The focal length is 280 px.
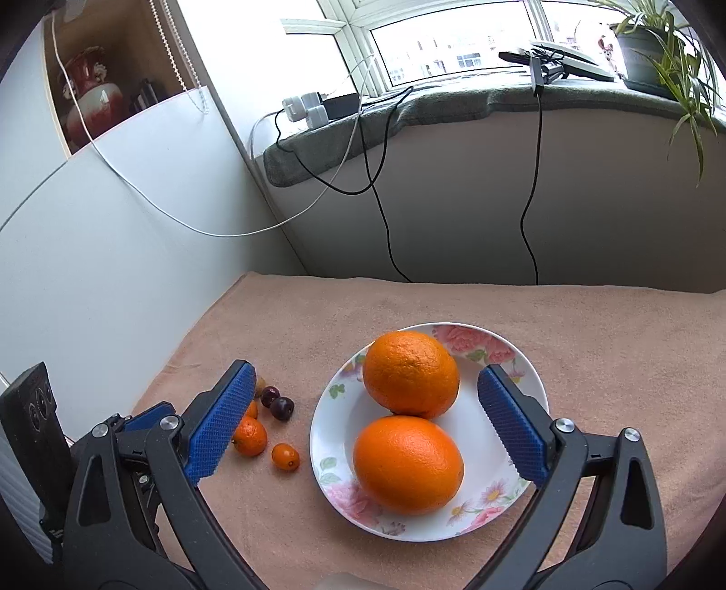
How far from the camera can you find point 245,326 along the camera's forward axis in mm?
396

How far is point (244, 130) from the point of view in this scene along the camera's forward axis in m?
0.478

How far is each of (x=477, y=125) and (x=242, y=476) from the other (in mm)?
479

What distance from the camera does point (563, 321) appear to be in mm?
217

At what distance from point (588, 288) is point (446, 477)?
0.800ft

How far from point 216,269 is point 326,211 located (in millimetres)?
239

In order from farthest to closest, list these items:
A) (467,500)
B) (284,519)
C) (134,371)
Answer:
(134,371) → (284,519) → (467,500)

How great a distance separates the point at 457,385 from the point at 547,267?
310 mm

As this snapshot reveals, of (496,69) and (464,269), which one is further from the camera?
(496,69)

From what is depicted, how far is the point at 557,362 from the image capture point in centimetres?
19.3

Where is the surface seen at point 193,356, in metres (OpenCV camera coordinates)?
(-0.280, 0.114, 0.385)

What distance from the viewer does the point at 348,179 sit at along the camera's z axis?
1.429 ft

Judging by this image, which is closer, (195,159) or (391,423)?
(391,423)

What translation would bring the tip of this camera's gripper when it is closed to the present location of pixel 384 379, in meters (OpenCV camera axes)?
(0.012, 0.023, 0.042)

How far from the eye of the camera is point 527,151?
0.922ft

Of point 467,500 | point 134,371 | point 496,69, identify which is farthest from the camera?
point 496,69

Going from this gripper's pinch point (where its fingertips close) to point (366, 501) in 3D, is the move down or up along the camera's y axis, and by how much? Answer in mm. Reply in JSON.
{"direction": "down", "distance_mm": 112}

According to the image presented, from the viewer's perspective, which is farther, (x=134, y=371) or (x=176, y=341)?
(x=176, y=341)

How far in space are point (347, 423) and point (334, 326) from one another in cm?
13.5

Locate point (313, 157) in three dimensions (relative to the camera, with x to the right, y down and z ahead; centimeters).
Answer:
(-8.6, -21.9, 43.3)

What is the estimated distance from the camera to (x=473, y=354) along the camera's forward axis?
0.702ft

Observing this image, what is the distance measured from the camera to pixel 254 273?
1.687ft

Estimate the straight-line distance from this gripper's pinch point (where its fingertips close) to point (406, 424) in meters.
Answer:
0.058

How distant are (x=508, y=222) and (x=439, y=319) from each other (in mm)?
196

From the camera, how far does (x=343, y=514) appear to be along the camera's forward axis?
0.458ft

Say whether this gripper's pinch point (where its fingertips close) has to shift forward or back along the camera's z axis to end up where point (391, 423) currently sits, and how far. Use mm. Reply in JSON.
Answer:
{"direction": "forward", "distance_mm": 28}

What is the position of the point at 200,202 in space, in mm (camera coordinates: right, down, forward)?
(-301, -154, 431)
